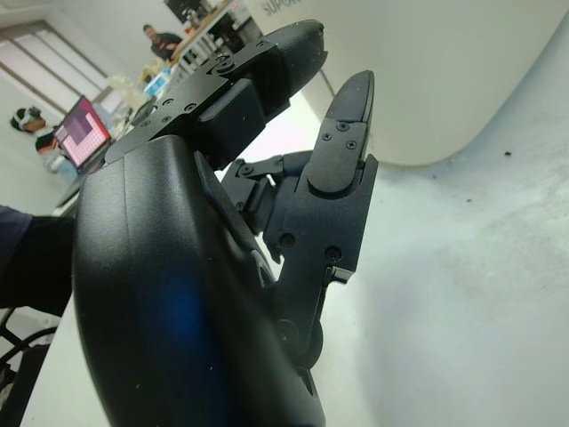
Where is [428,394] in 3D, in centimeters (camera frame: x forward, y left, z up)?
(10.8, -6.3, -7.8)

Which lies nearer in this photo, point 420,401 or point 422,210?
point 420,401

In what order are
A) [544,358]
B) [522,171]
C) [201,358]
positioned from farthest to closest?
[522,171]
[544,358]
[201,358]

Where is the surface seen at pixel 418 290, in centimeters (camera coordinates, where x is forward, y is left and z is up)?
(13.3, -7.1, -4.2)

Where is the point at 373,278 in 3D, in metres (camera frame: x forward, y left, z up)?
(0.150, -0.055, -0.041)

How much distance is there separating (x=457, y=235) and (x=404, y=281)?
0.036 metres

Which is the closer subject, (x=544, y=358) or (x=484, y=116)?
(x=544, y=358)

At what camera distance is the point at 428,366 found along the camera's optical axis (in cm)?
11.3

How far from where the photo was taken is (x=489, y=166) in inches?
5.73

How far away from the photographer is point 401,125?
146 millimetres

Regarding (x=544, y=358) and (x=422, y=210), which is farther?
(x=422, y=210)

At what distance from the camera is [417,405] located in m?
0.108

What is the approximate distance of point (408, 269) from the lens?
14.1 centimetres

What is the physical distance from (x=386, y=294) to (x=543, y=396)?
0.220ft

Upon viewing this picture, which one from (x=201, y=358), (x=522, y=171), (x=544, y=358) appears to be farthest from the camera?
(x=522, y=171)

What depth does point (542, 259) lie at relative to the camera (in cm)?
11.0

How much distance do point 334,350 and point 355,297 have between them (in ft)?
0.098

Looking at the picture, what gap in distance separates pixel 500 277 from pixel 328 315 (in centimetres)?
8.5

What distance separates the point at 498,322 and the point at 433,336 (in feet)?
0.085

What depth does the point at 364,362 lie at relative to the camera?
129 millimetres

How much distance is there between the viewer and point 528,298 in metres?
0.106

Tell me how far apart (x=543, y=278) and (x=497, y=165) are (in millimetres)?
65

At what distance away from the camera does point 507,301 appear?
109mm
